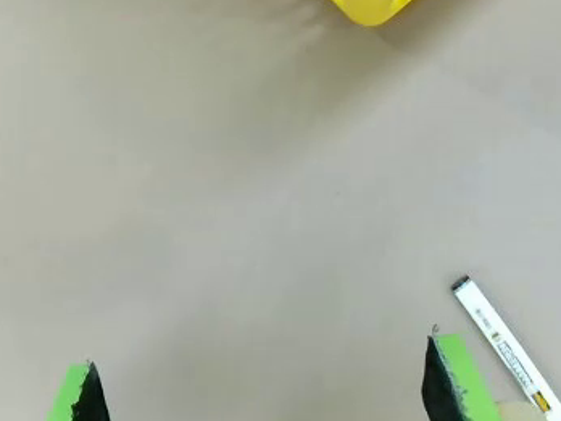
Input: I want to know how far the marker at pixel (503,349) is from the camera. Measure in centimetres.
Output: 25.5
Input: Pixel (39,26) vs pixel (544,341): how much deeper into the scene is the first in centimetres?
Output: 3.9
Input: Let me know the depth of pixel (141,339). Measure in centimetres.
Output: 27.7
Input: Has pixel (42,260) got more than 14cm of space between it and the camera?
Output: yes
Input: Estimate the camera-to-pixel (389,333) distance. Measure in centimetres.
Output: 26.3
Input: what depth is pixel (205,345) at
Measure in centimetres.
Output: 27.3
